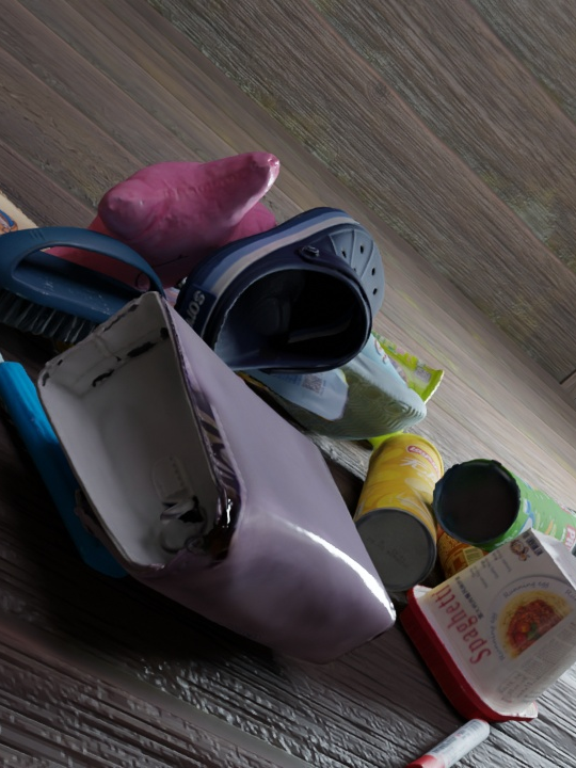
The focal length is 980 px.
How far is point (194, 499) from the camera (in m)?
0.473
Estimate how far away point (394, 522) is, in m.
0.810
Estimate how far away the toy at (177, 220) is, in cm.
68.9
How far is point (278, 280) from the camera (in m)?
0.661
